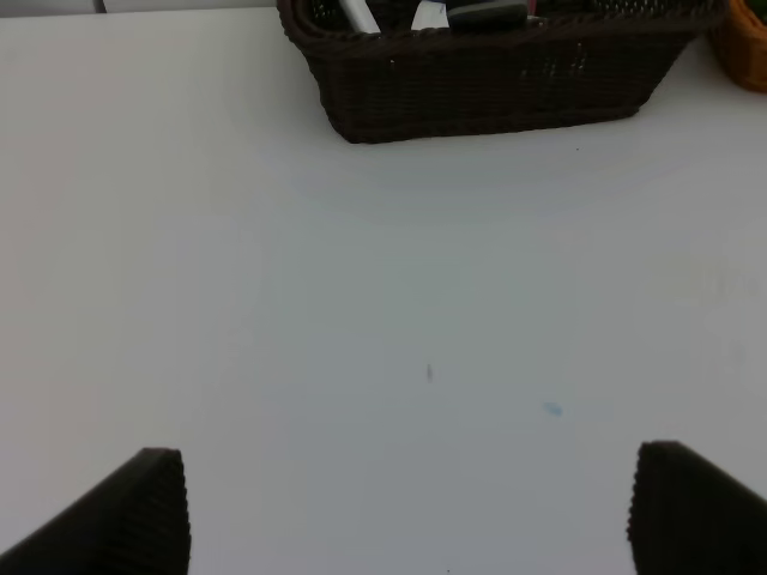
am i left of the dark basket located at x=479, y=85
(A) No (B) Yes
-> B
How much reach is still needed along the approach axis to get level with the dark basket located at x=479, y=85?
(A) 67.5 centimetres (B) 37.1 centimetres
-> B
